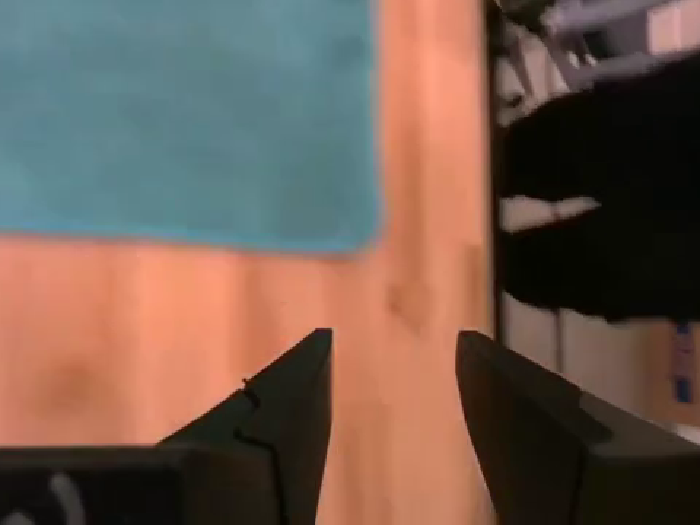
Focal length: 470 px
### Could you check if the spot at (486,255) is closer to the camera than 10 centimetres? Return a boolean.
false

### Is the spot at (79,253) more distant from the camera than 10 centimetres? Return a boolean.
true

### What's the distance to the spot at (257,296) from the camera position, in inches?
8.3 inches

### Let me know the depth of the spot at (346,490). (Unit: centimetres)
24.2 centimetres

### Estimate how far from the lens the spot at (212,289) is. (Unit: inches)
7.8 inches

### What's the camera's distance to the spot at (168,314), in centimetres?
18.7 centimetres

